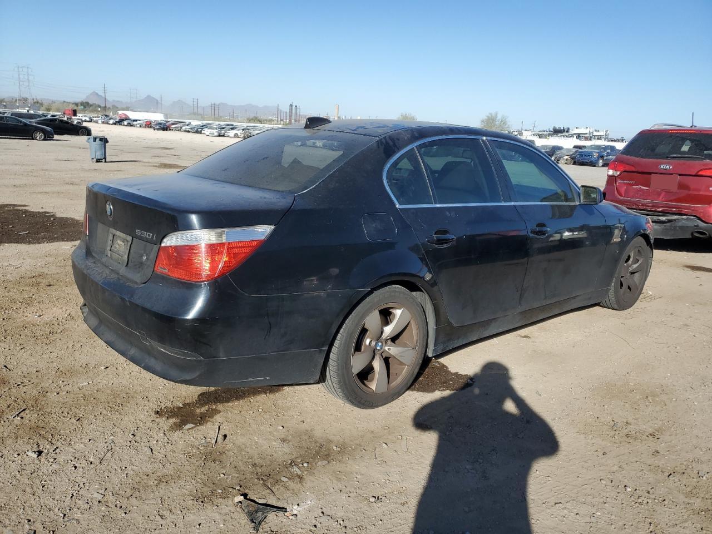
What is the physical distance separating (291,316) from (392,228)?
832 millimetres

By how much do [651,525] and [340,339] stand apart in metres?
1.72

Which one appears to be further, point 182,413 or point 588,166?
point 588,166

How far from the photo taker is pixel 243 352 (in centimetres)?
279

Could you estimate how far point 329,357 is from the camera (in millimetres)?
3148

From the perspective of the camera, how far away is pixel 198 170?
375 centimetres

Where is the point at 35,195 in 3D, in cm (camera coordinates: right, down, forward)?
(-620, -139, 1084)

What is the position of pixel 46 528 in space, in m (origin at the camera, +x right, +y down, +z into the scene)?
(-1.26, 1.07, 2.28)

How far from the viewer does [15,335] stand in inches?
163

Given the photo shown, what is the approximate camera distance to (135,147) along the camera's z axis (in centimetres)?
3070

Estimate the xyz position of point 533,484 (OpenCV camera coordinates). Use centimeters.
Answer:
(89, 109, 280)

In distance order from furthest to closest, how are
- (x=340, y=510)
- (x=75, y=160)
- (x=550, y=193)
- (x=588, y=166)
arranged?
(x=588, y=166) > (x=75, y=160) > (x=550, y=193) > (x=340, y=510)

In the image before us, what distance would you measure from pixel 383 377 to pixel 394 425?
288 millimetres

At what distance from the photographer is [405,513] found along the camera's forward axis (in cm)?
254

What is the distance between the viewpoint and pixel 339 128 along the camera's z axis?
151 inches

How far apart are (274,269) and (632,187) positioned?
24.0 ft

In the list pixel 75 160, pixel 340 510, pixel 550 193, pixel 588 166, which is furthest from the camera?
pixel 588 166

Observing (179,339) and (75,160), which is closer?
(179,339)

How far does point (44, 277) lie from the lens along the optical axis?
5527 millimetres

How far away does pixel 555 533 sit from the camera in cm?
246

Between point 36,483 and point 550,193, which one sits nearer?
point 36,483

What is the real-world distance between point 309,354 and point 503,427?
49.9 inches

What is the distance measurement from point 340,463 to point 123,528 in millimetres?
1056
